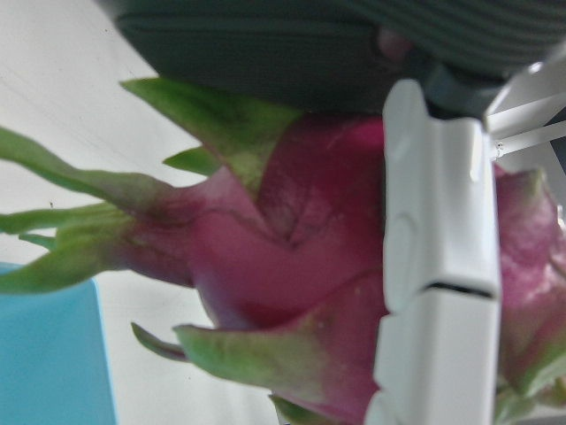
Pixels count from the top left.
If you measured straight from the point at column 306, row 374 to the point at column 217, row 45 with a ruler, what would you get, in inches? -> 3.2 inches.
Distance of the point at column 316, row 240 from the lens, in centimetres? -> 10.2 centimetres.
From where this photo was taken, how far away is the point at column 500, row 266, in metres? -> 0.095 metres.
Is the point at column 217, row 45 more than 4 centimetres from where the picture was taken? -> Yes.
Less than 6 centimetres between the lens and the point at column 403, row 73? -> No.
